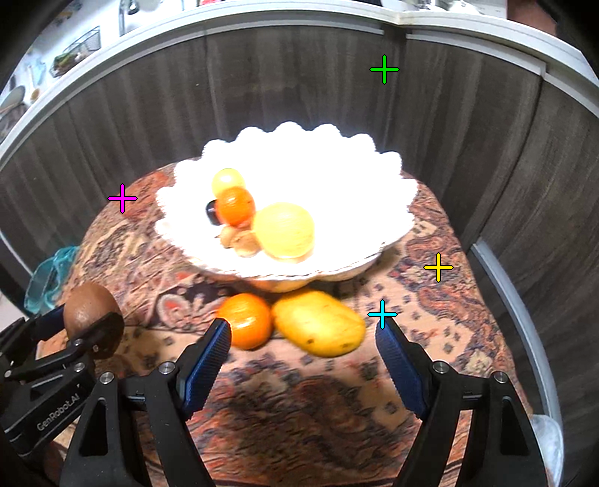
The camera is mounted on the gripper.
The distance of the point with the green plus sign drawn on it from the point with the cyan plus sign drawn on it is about 56.6cm.
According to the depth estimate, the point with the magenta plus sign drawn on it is 32.5cm from the camera.
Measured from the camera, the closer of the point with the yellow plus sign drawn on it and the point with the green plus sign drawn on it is the point with the yellow plus sign drawn on it.
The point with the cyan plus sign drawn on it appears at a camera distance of 19.8cm.
